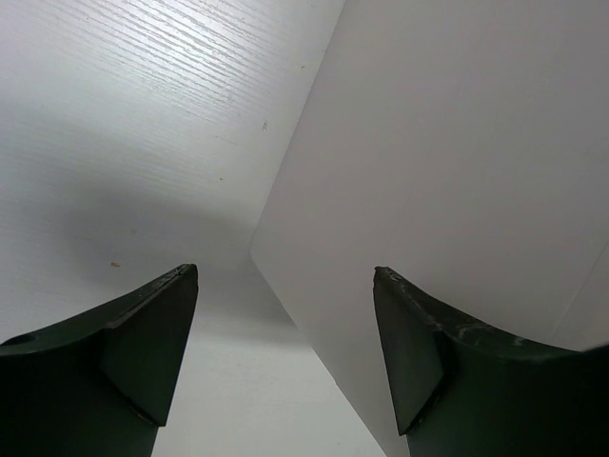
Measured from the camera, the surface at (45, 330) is 84 mm away.
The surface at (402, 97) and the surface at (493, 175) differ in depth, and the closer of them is the surface at (493, 175).
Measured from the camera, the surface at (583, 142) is 110 mm away.
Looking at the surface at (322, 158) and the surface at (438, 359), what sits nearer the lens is the surface at (438, 359).
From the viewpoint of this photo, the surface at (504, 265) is 122 mm away.
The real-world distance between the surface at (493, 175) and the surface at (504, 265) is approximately 33 mm.
